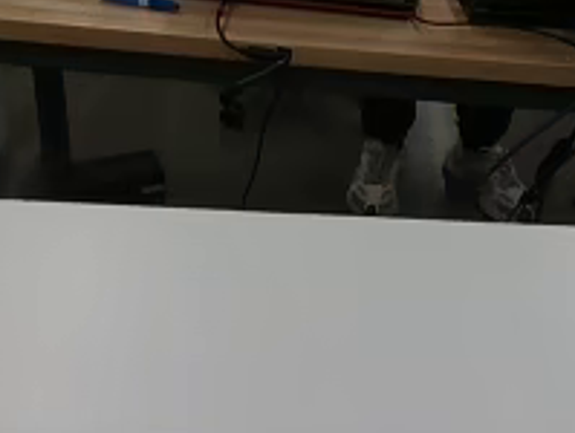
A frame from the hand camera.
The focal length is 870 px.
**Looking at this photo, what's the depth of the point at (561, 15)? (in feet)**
~3.8 feet.

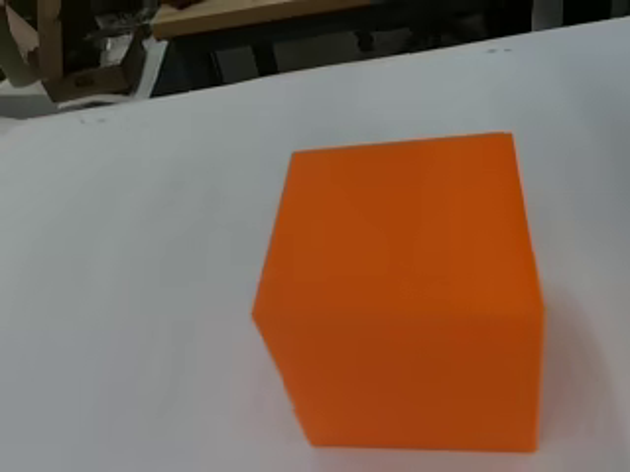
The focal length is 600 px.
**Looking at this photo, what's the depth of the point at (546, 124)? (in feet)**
~1.6 feet.

